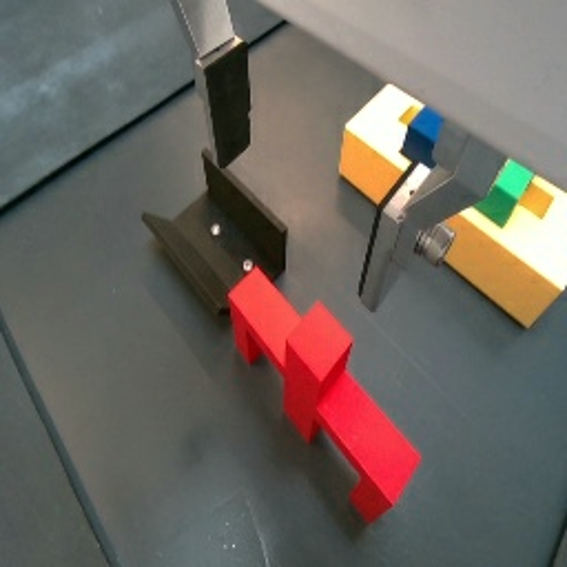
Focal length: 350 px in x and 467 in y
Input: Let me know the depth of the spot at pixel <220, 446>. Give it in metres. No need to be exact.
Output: 0.28 m.
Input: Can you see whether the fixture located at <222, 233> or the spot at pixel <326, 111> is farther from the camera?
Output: The spot at pixel <326, 111>.
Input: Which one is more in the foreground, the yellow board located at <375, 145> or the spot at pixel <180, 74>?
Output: The yellow board located at <375, 145>.
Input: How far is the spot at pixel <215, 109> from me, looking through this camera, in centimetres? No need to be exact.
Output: 16 cm.
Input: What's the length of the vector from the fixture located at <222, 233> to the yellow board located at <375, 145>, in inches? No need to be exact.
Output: 7 in.
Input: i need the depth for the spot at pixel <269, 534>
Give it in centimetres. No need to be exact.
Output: 26 cm.
